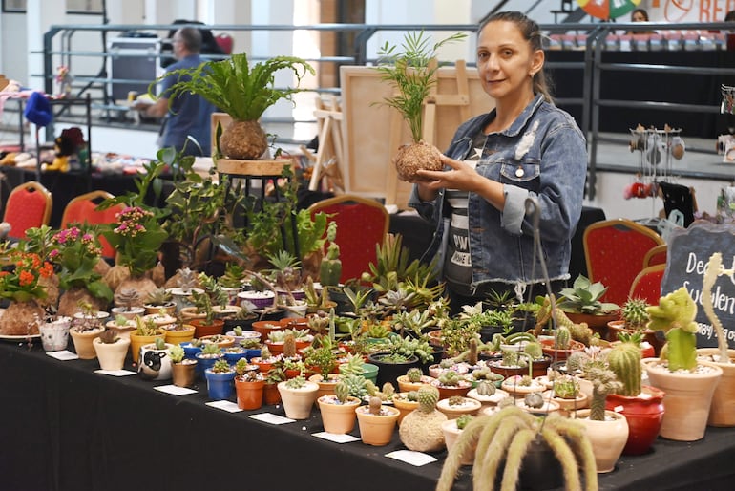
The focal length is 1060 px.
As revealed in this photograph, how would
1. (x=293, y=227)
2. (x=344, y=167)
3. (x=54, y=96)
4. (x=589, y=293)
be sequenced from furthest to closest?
1. (x=54, y=96)
2. (x=344, y=167)
3. (x=293, y=227)
4. (x=589, y=293)

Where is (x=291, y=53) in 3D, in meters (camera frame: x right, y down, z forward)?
(-0.88, -2.22, 12.27)

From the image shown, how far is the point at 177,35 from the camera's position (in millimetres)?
7094

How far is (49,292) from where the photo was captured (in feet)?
9.22

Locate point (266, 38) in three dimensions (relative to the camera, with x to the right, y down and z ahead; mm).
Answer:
(-1160, -2381, 12172)

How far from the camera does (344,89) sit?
15.9 feet

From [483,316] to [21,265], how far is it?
1179mm

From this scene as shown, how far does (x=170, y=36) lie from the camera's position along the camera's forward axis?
10547 millimetres

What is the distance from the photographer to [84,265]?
2812 mm

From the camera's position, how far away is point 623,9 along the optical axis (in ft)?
28.3

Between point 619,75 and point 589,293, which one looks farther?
point 619,75

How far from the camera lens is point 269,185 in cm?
488

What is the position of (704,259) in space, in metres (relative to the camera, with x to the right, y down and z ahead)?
(0.72, 0.03, 2.25)

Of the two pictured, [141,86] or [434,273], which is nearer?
[434,273]

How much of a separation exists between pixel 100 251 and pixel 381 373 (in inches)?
43.4

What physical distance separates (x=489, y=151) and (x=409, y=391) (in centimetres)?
90

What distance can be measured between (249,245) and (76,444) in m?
0.94

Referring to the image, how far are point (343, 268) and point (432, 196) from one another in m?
1.64

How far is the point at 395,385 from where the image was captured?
6.97ft

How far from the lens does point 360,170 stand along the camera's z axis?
197 inches

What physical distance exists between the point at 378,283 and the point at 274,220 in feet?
1.53

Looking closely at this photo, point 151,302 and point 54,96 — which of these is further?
point 54,96

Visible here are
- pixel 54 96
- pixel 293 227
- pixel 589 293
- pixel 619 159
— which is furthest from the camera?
pixel 619 159
